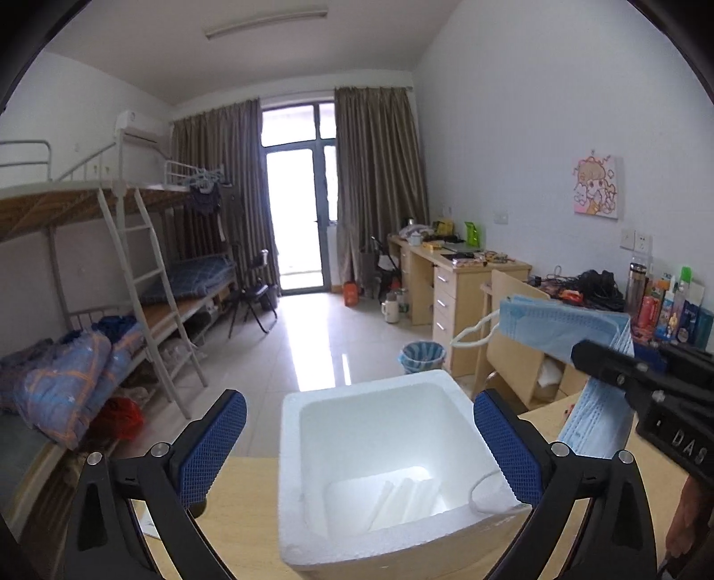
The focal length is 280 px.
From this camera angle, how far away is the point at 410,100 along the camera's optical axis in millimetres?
2771

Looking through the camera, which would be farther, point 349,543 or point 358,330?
point 358,330

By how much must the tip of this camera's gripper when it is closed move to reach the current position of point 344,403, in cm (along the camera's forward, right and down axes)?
(12.6, -1.4, 5.5)

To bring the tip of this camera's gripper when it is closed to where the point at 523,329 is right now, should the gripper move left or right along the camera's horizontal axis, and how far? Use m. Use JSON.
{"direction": "right", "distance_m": 0.100}

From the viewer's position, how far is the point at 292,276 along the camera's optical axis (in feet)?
11.679

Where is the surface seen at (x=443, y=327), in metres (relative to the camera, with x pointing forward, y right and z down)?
(1.726, 0.550, 0.108)

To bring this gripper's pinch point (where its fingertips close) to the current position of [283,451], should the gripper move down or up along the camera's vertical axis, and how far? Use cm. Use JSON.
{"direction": "down", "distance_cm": 7.5}

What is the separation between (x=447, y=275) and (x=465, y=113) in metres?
1.581

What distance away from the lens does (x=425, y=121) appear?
269.9 centimetres

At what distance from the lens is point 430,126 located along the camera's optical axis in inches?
101.62

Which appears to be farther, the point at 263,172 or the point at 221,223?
the point at 263,172

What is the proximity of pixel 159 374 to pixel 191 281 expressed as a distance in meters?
1.362

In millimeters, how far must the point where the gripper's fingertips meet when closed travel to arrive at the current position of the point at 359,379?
1713

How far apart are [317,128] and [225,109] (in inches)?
50.80

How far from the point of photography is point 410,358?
1586mm

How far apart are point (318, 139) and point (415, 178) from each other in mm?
1334

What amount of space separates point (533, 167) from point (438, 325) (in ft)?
4.027

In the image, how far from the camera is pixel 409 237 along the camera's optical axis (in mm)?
2550

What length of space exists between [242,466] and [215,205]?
257.1 centimetres

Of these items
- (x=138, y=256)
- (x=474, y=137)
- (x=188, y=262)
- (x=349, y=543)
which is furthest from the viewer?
(x=188, y=262)

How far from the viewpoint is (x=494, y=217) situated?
5.945 ft

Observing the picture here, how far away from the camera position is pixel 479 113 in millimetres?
1616

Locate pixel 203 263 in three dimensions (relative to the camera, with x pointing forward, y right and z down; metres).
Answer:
(2.855, -1.838, -0.553)

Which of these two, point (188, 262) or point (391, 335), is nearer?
point (391, 335)

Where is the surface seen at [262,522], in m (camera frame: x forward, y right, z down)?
(0.250, -0.120, 0.262)

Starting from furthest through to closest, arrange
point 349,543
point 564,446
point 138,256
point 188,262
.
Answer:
point 188,262
point 138,256
point 349,543
point 564,446

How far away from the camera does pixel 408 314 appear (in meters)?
2.654
